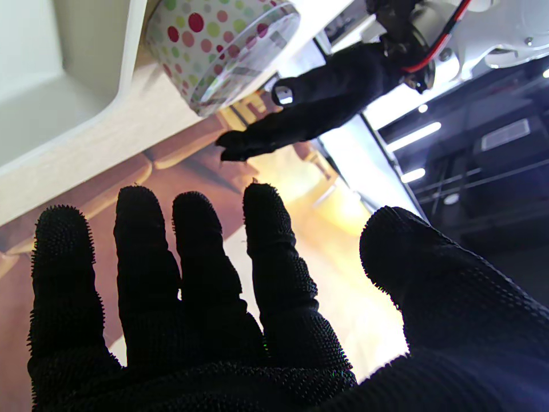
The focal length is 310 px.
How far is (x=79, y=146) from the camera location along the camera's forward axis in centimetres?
42.0

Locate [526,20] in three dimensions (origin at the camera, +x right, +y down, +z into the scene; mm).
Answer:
(208, -153, 275)

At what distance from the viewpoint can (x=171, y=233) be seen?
0.816 meters

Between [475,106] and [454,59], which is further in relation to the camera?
[475,106]

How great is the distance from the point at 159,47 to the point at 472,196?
3580mm

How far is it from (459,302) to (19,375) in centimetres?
79.2

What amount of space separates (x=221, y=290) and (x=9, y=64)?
212 millimetres

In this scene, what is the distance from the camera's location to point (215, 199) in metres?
0.930

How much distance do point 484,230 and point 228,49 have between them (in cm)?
348.1

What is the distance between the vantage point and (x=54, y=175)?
1.500 feet

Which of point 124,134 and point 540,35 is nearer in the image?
point 540,35

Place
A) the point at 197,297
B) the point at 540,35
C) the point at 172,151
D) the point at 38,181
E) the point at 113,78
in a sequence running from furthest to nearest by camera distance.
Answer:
1. the point at 172,151
2. the point at 38,181
3. the point at 540,35
4. the point at 113,78
5. the point at 197,297

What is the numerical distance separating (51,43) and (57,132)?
8.4 centimetres

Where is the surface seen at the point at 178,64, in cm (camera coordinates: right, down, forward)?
(-9.0, -13.2, 28.5)

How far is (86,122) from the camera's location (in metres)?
0.263

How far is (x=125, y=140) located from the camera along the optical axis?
1.775ft

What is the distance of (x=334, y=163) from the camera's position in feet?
4.388

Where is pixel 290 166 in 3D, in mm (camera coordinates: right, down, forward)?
(54, -147, 1169)

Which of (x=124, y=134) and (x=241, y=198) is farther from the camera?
(x=241, y=198)

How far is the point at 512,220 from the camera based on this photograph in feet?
9.793

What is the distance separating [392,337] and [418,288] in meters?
1.251

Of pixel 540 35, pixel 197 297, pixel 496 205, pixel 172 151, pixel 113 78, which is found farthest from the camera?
pixel 496 205

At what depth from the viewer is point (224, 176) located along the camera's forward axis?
97.6cm
